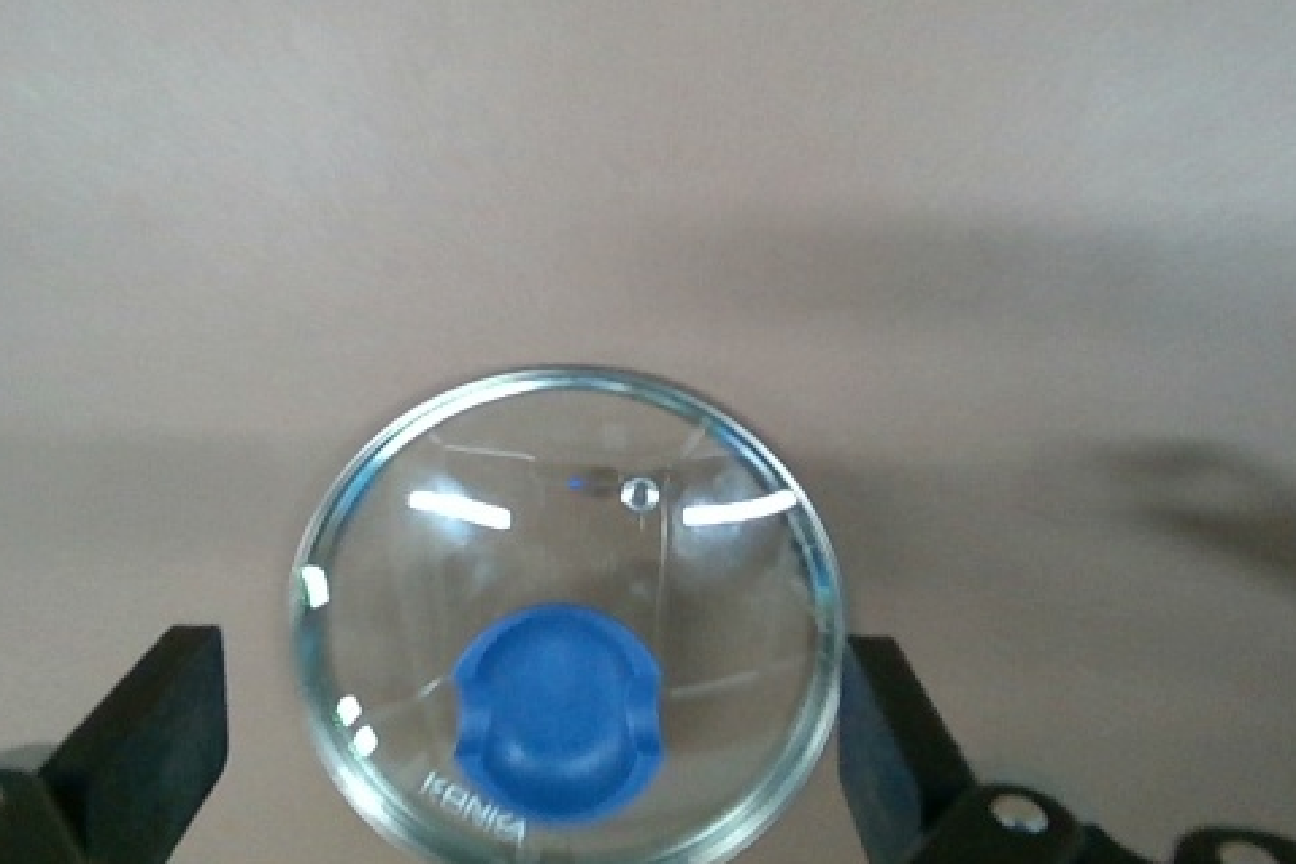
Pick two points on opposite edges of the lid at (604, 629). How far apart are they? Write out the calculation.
True size ≈ 17.5 cm
Edge pixels: (292, 629), (841, 629)
Size in the image = 841 − 292 = 549 px
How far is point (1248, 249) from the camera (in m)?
0.320
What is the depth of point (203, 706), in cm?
14.5
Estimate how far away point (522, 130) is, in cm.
31.8
